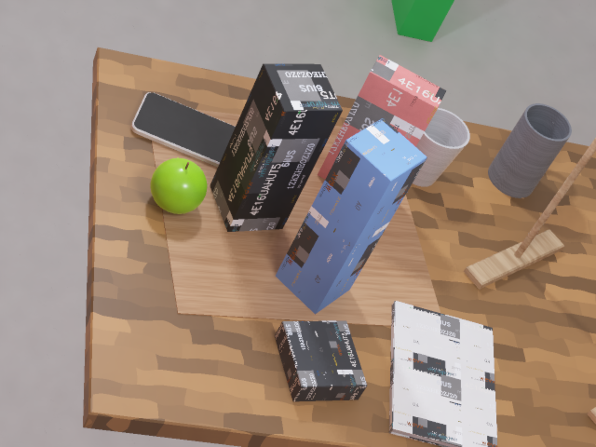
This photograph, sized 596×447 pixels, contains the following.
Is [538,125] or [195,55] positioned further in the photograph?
[195,55]

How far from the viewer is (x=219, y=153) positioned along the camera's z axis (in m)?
1.704

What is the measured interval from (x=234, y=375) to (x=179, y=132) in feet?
1.128

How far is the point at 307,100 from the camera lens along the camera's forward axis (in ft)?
4.979

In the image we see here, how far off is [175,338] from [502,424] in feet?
1.252

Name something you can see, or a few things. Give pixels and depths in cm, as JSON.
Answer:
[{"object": "book", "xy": [441, 379], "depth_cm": 158.7}]

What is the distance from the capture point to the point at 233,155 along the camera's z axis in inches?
63.44

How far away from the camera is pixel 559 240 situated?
5.920 feet

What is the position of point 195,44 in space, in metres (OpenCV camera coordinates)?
(-0.232, -0.404, 3.195)

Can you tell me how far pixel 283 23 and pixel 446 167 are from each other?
5.364ft

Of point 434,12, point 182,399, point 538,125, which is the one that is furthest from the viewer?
point 434,12

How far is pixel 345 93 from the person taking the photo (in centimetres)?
325.9

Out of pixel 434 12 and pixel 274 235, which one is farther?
pixel 434 12

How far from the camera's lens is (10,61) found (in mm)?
2961

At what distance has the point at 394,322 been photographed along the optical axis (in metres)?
1.620

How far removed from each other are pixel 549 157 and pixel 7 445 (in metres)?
1.086

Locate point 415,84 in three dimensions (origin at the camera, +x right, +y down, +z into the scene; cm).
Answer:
(13.6, -16.1, 163.5)

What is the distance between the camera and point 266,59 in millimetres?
3246
